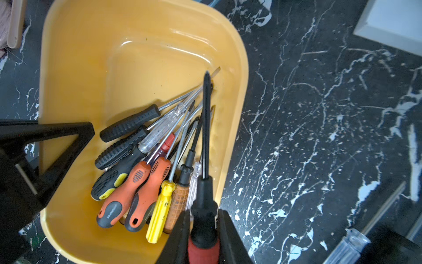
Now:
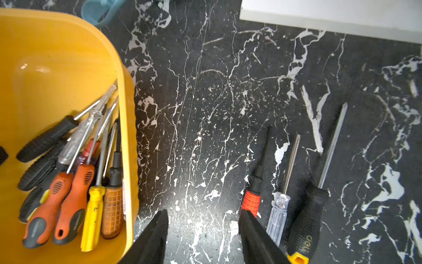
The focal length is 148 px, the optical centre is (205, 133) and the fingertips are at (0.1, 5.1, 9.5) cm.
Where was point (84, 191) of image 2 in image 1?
[159, 184]
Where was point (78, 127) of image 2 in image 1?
[161, 118]
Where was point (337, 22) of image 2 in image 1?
out of view
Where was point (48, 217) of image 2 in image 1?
[124, 203]
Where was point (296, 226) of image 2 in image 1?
out of view
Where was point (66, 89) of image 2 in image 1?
[153, 75]
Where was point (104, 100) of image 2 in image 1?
[194, 96]
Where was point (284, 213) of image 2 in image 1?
[358, 253]
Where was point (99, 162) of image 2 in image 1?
[173, 158]
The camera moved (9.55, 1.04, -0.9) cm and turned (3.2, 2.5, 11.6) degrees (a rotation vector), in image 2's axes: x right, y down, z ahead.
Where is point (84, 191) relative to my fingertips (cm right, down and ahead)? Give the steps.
Match in image 1: (159, 184)
Lens distortion: small
With the camera's turn undone = (159, 184) rotated by (-3.2, -2.5, -11.6) degrees = (163, 203)
Disparity in x = 163 - 84 = 79 px
Pixels from centre = 163 - 205 = -42 px
Depth = (focal length * move right - pixels from centre * move ahead) / disparity = (148 * 9.55 - (-42) * (-0.9)) / 79 = (1413.4 - 37.8) / 79 = 1375.6 / 79 = 17.4 cm
Right of the camera: about -14.2 cm
Down from the camera: about 6.3 cm
Offset = (right, down, depth) - fingertips = (-14.2, 6.3, 17.4) - (0.1, 5.1, 9.5) = (-14.3, 1.2, 7.9) cm
Between the fingers? no
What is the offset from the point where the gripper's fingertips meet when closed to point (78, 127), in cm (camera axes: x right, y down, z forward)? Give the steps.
Match in image 1: (161, 118)
Lens distortion: small
With the camera's turn undone = (161, 118) rotated by (-3.2, -2.5, -11.6) degrees = (153, 136)
Disparity in x = 153 - 78 = 75 px
Pixels from centre = 153 - 205 = -52 px
Depth = (focal length * move right - pixels from centre * move ahead) / disparity = (148 * 9.55 - (-52) * (-0.9)) / 75 = (1413.4 - 46.8) / 75 = 1366.6 / 75 = 18.2 cm
Right of the camera = (x - centre x) * depth / focal length = (78 - 205) * 18.2 / 148 = -15.6 cm
Down from the camera = (y - centre y) * depth / focal length = (127 - 133) * 18.2 / 148 = -0.7 cm
Offset = (right, down, depth) - fingertips = (-15.6, -0.7, 18.2) - (0.1, 5.1, 9.5) = (-15.7, -5.8, 8.7) cm
Between the fingers? no
